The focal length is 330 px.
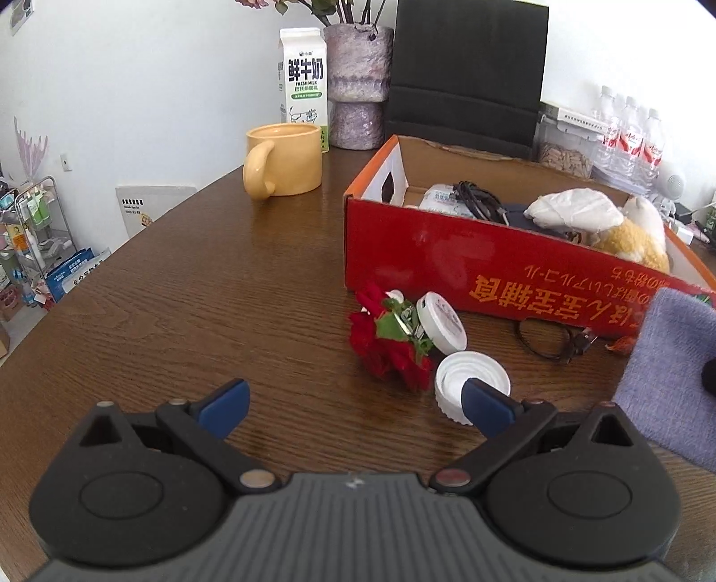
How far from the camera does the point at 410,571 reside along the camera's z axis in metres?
0.04

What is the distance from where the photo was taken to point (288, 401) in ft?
0.56

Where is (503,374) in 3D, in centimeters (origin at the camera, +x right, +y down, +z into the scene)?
(8.1, 4.1, 16.8)

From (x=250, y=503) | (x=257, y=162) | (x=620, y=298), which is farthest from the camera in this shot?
(x=257, y=162)

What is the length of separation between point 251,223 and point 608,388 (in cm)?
35.2

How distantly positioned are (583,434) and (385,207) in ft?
0.52

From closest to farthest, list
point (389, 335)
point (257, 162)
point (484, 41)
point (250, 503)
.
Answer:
point (250, 503)
point (389, 335)
point (257, 162)
point (484, 41)

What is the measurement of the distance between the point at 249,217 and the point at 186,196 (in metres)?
0.69

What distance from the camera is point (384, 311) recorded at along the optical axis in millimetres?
163

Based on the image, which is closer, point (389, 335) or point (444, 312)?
point (389, 335)

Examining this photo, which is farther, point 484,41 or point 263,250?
point 484,41

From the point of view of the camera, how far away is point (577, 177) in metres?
0.33

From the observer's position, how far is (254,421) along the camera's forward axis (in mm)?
161

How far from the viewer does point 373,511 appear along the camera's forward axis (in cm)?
5.0

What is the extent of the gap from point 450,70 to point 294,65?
255mm

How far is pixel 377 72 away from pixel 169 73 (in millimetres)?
605

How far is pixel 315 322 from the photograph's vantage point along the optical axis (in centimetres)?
22.0

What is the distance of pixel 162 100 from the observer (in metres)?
0.70

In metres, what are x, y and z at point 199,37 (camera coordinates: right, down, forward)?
(-0.388, -0.647, 0.568)

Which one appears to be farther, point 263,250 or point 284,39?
point 284,39

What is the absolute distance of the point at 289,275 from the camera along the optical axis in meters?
0.26

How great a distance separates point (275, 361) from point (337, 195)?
0.847 ft

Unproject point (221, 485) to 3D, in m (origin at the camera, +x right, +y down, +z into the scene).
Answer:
(-0.027, 0.037, 0.055)
